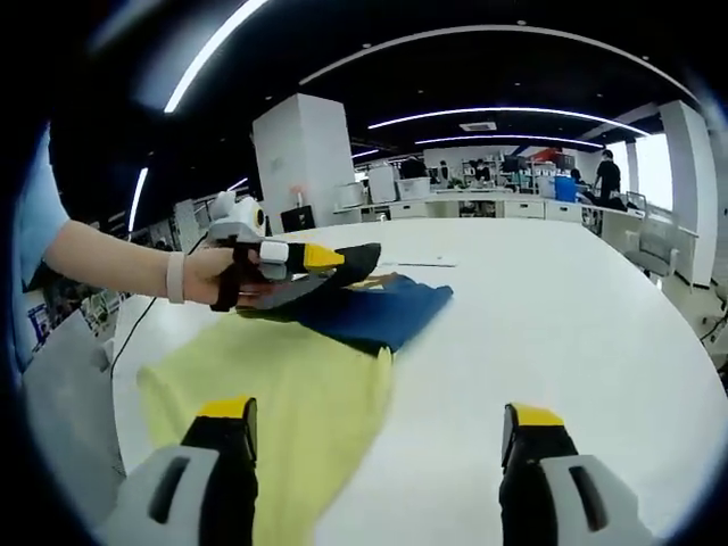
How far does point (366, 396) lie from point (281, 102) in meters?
3.52

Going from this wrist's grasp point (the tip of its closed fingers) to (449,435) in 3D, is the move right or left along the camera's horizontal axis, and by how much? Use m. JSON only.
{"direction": "right", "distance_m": 0.038}

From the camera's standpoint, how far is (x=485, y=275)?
0.37 meters

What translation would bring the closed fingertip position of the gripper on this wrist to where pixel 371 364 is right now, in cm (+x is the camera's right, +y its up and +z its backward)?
(-1.7, -1.3, -9.2)

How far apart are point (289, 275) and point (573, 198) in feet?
8.35

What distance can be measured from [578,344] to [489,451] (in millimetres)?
155

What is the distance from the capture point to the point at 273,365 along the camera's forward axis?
9.29 inches

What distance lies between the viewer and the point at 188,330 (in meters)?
0.35

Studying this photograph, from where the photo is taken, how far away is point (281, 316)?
0.34 metres

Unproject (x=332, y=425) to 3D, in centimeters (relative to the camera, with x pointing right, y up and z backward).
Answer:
(-3.3, -10.0, -15.8)

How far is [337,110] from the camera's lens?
9.072 ft

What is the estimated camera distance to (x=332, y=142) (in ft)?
9.21

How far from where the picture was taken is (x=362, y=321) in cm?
28.6

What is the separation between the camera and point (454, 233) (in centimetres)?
68.6

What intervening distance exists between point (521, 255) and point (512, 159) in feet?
18.61

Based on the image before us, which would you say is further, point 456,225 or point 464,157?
point 464,157

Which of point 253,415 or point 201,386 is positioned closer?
point 253,415

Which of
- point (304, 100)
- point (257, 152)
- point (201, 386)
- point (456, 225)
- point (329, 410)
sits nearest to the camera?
point (329, 410)

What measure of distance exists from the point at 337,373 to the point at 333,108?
3744 mm

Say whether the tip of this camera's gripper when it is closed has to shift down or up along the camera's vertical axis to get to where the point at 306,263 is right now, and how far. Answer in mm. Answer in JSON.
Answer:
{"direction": "up", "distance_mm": 87}

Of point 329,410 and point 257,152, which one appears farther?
point 257,152

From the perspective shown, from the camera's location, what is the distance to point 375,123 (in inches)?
166.13

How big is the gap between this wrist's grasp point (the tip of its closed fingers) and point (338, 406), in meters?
0.07

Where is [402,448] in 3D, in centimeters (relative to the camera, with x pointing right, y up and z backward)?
(1.7, -10.5, -13.6)

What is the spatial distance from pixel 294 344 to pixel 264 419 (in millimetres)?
114

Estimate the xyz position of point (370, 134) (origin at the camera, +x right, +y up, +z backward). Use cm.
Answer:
(-17.4, 382.1, -493.1)

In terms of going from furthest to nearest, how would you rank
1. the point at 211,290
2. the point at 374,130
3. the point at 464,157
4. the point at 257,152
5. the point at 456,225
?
the point at 464,157 → the point at 374,130 → the point at 257,152 → the point at 456,225 → the point at 211,290
